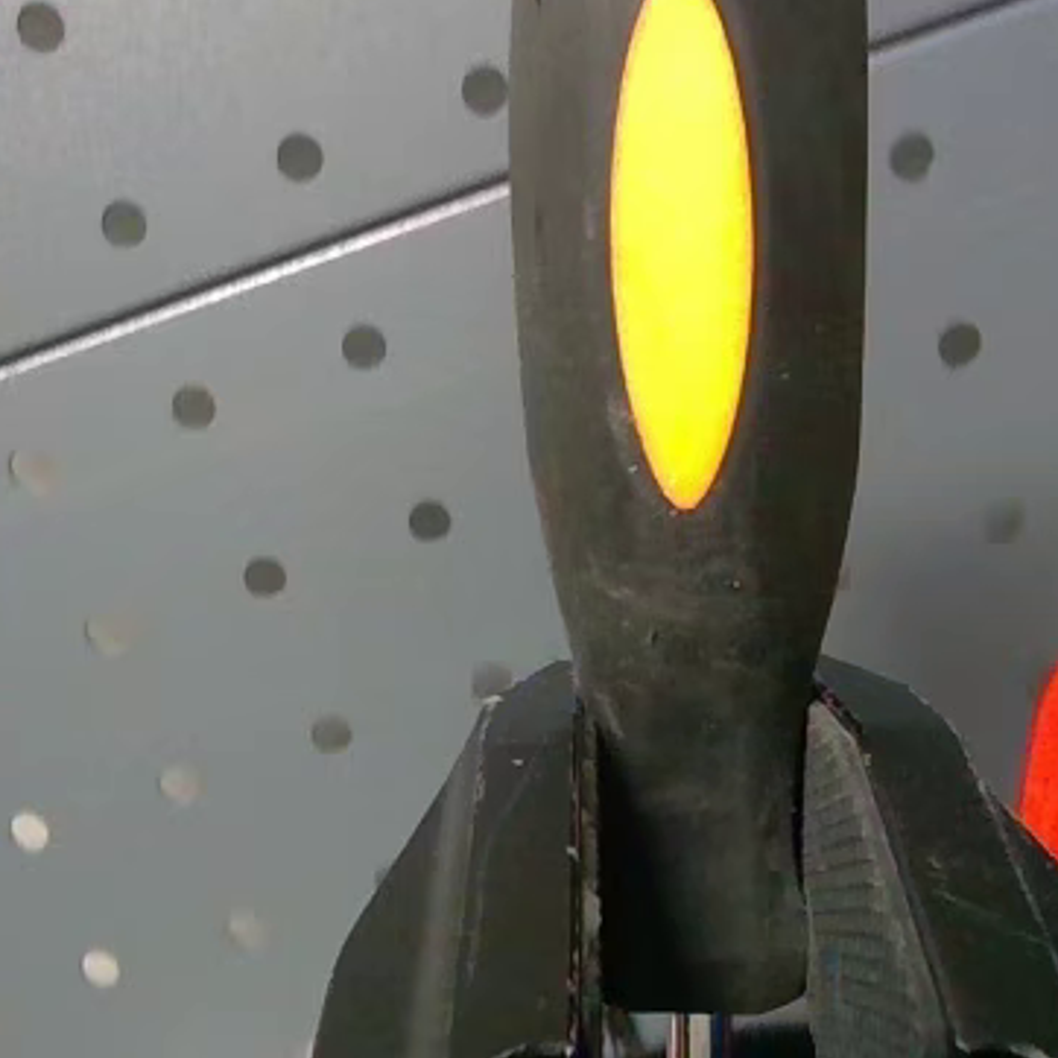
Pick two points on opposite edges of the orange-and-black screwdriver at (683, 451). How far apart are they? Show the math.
Actual span ≈ 2.3 cm
Opposite edges: (530, 451), (854, 451)
Span in the image = 854 - 530 = 324 px
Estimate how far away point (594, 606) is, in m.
0.081
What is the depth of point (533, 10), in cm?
7.6
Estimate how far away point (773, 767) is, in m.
0.082
